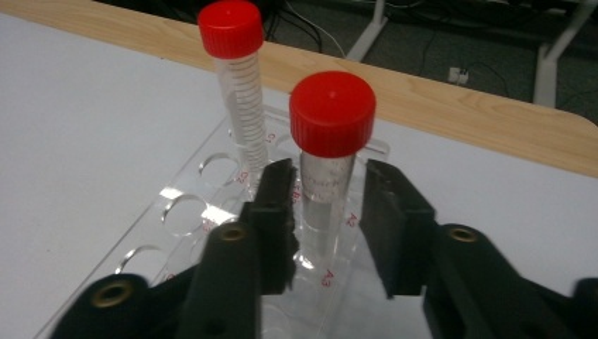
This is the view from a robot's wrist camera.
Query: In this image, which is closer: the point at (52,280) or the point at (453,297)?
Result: The point at (453,297)
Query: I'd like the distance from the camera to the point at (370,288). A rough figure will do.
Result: Approximately 17 cm
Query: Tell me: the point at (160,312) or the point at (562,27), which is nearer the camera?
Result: The point at (160,312)
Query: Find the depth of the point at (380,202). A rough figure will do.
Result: Approximately 8 cm
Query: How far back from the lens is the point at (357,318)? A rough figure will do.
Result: Approximately 16 cm
